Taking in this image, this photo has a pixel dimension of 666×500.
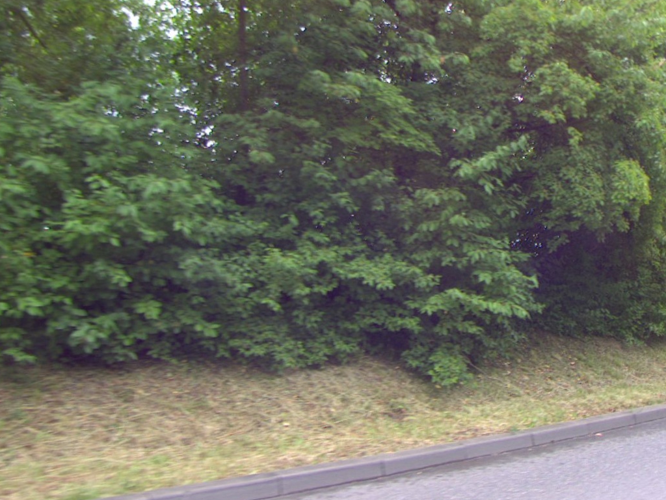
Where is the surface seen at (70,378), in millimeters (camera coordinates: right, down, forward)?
(-2626, 1235, 6303)

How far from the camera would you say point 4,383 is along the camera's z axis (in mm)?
5970

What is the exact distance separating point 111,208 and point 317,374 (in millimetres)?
3064

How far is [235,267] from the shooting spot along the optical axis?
7.08 m

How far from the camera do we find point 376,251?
8.49 meters

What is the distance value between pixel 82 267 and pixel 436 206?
502 centimetres

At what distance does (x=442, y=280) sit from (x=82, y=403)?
5136 millimetres

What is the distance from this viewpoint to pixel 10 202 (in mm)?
5835

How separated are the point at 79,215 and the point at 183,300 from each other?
1.42 meters

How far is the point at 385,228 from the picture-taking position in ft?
28.3

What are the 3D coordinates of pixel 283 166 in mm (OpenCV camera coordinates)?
(-608, -966, 7833)

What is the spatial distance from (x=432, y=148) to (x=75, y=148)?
14.0 ft

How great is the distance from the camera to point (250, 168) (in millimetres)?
8732

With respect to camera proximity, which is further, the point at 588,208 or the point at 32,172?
the point at 588,208

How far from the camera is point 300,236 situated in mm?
7833

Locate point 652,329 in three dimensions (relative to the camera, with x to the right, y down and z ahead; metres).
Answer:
(6.16, 1.47, 12.35)

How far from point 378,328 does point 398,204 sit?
1.82 m

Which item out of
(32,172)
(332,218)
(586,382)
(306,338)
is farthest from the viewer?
(586,382)

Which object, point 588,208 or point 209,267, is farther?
point 588,208

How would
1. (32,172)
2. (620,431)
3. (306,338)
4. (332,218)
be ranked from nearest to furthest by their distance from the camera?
1. (32,172)
2. (620,431)
3. (306,338)
4. (332,218)

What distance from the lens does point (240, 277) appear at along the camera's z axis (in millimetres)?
7452

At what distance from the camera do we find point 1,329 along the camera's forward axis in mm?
5992

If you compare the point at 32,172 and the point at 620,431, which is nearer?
the point at 32,172
